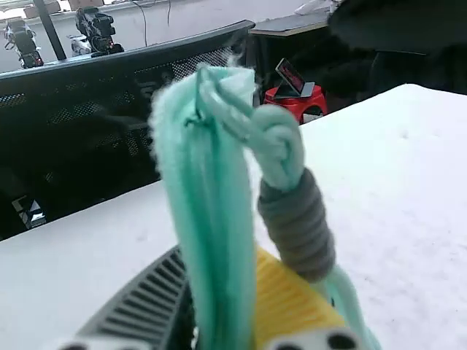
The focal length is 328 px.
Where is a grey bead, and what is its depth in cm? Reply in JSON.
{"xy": [295, 219], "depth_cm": 10.4}
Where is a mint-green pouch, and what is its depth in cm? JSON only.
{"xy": [207, 189], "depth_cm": 8.8}
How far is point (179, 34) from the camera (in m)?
2.046
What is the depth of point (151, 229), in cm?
40.7
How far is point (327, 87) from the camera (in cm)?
196.1
